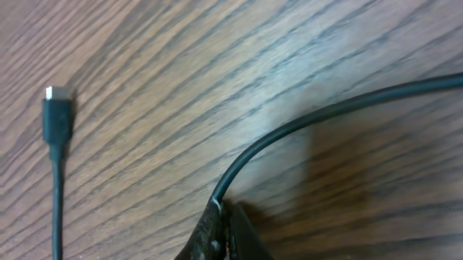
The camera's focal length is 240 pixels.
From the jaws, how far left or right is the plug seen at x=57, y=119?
Maybe 9.1 centimeters left.
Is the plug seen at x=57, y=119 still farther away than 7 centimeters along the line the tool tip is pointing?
No
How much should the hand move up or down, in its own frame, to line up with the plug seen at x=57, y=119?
Move 2.5 centimeters up.
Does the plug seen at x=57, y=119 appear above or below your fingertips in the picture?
In the picture, the plug seen at x=57, y=119 is above the fingertips.
